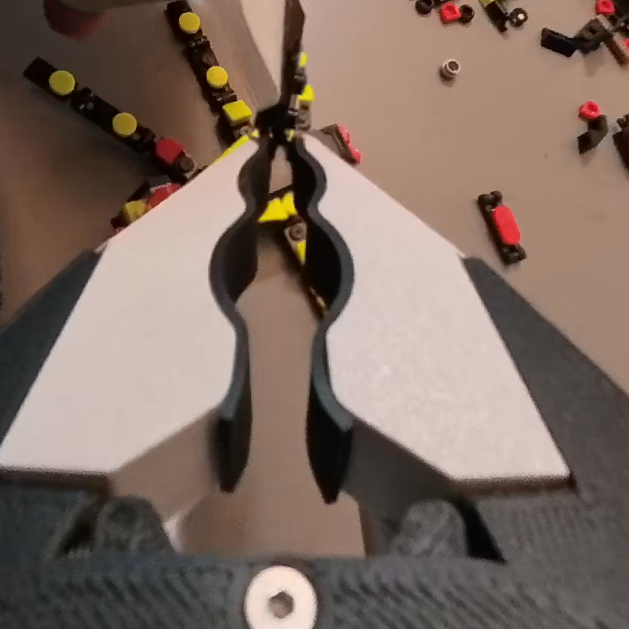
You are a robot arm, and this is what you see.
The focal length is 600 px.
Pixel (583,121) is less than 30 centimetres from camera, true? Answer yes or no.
yes

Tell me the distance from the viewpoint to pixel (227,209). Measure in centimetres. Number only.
10.3

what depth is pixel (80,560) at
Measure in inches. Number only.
2.3

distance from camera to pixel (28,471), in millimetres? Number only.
67

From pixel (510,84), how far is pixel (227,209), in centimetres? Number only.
19.8

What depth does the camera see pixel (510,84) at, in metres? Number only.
0.251

